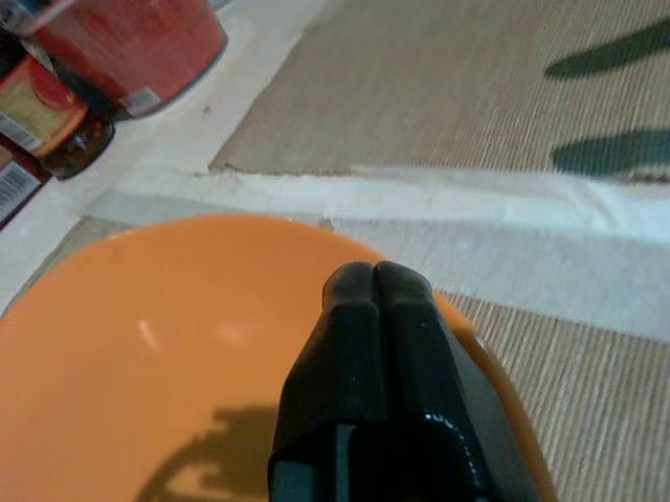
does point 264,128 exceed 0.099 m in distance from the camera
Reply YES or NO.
YES.
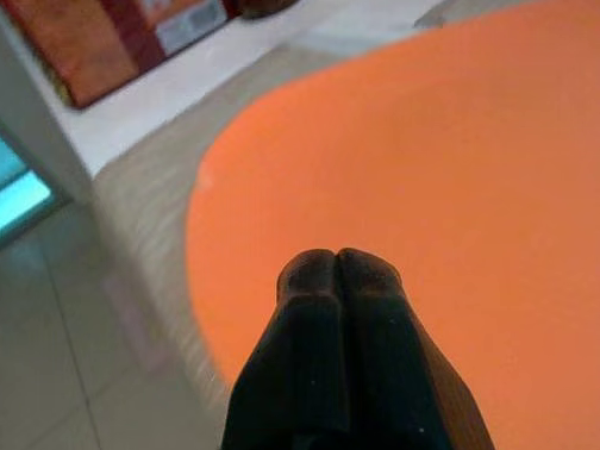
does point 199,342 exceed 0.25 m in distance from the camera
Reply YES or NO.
NO.
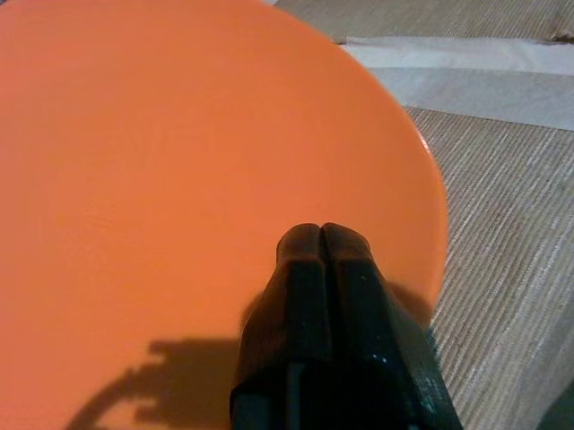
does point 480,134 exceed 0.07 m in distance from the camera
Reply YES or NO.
YES.
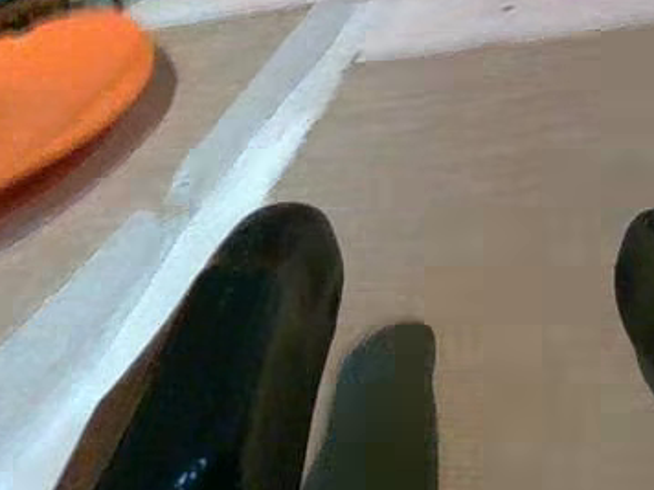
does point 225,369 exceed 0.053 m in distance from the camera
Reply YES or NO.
YES.
